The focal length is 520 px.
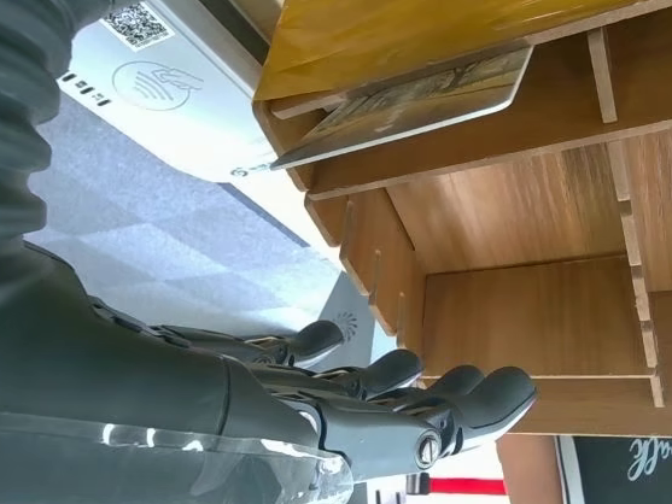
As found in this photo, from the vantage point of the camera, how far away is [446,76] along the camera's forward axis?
0.121 meters

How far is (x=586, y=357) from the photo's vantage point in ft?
0.602

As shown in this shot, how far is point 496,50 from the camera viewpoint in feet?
0.386

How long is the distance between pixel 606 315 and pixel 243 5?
0.600 ft

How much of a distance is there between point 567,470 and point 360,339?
0.585 m

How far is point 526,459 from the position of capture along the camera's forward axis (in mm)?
779

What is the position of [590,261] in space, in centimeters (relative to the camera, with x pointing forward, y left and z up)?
(20.0, -10.3, -0.4)

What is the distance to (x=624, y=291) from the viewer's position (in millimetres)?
188

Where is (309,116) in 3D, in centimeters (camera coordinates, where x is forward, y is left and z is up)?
(16.8, 0.8, 4.4)

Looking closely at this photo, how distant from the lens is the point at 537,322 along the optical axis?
7.90 inches

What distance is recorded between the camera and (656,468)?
2.216 ft

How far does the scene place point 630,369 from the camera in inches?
6.84

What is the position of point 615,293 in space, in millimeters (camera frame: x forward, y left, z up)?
(189, -108, -16)

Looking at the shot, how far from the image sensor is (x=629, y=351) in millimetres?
176
